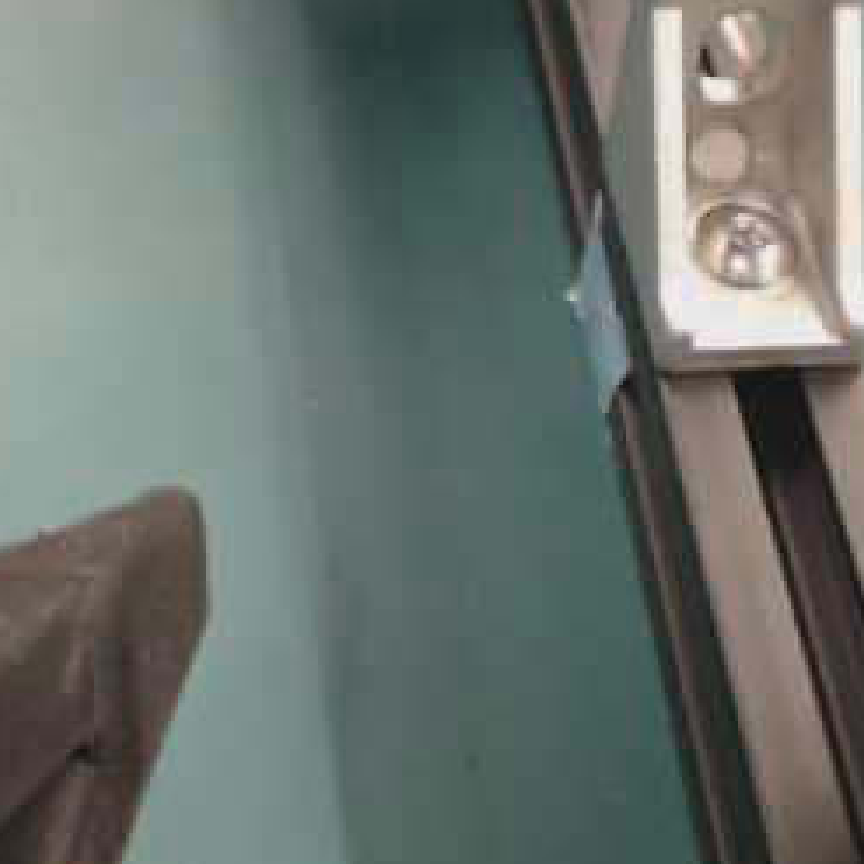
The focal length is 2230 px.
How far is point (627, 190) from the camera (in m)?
0.198
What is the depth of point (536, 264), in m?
0.248
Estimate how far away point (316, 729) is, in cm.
20.7
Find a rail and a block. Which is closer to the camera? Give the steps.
Rail: at (851, 750), depth ≈ 17.3 cm
Block: at (753, 138), depth ≈ 20.0 cm
Compare the depths: 17.3 < 20.0
Closer: rail
